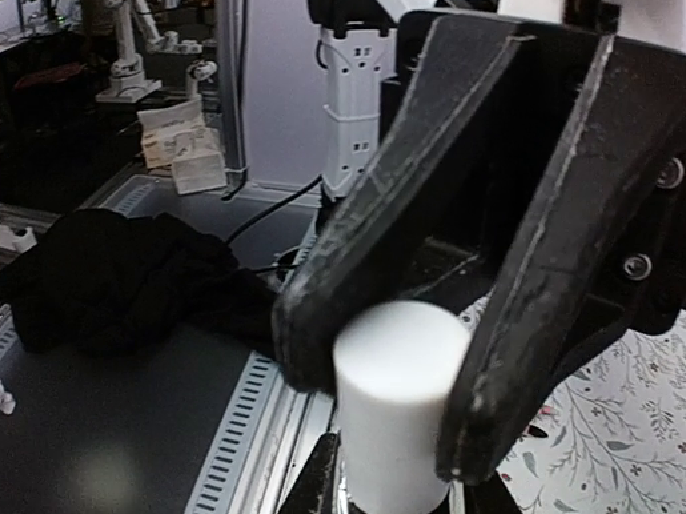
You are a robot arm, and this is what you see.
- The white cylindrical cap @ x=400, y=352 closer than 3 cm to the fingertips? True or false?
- false
